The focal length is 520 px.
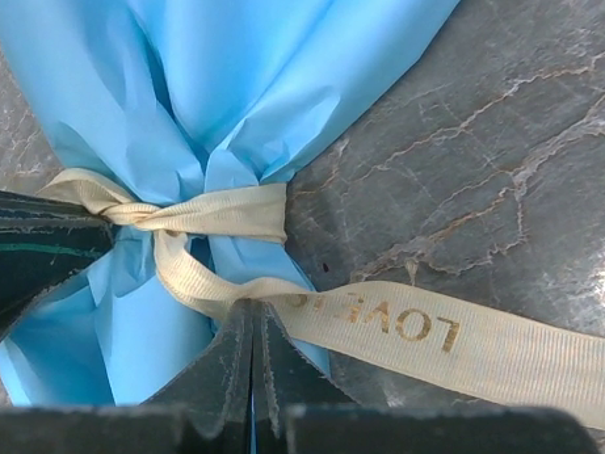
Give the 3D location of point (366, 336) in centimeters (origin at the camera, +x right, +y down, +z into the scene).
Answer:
(1.9, 3.4, 15.8)

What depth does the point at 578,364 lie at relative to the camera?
0.468 feet

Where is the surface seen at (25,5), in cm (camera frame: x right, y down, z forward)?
(-7.7, -6.1, 13.7)

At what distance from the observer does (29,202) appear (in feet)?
0.450

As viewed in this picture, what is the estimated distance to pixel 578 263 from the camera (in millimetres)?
145

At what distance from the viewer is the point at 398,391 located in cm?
16.4

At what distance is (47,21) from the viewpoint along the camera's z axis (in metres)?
0.138

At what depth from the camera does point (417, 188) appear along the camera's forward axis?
0.532ft

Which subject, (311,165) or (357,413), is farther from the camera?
(311,165)

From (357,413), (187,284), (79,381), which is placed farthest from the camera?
(79,381)

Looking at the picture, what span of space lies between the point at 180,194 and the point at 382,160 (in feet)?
0.212

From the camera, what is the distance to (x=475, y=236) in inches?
6.13

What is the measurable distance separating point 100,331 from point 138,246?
0.028 m

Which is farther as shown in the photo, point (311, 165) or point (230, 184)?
point (311, 165)

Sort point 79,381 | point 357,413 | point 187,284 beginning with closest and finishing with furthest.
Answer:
point 357,413, point 187,284, point 79,381

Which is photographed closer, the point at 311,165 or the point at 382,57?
the point at 382,57

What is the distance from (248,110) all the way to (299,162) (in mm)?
26

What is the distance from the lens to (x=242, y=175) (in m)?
0.150

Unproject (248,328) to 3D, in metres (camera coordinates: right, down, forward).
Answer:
(-0.013, 0.023, 0.117)

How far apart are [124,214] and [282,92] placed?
0.058 metres

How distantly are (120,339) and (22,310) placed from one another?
0.028 meters

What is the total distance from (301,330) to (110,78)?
0.308ft

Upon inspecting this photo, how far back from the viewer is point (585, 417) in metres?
0.141
